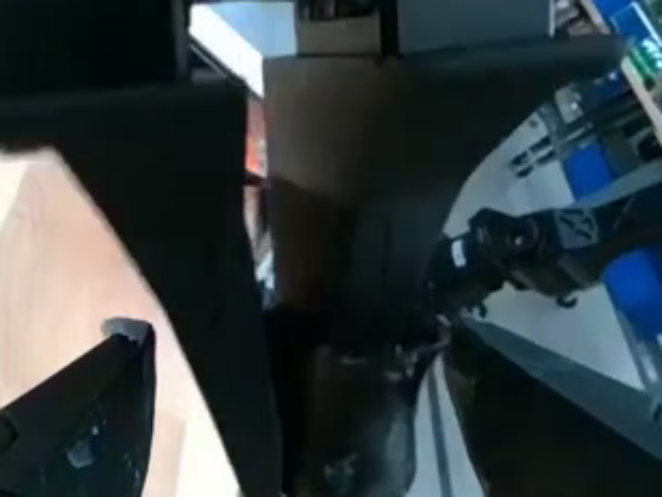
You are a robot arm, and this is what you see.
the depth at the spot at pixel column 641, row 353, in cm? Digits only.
356
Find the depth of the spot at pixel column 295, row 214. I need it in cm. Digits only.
10
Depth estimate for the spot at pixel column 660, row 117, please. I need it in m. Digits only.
3.62
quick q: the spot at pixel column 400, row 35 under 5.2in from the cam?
yep
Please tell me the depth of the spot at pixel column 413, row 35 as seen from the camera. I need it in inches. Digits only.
3
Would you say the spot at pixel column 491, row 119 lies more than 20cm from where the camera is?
nope
